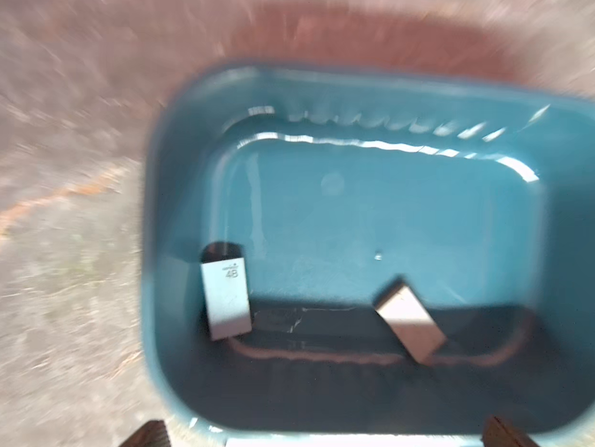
**Question:** how long is the white eraser seen at [221, 273]
**Answer:** approximately 0.044 m

**Question:** Camera distance of the white eraser seen at [221, 273]?
**Answer:** approximately 0.194 m

